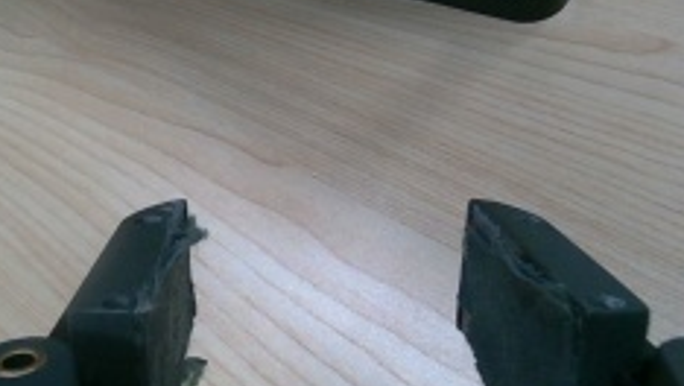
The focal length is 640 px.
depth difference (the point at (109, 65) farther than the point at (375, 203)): 6.3cm.
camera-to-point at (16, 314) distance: 20.8cm.
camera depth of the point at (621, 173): 19.1cm.
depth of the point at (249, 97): 23.8cm.
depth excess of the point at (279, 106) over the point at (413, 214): 3.5cm.
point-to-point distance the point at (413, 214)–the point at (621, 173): 6.0cm.
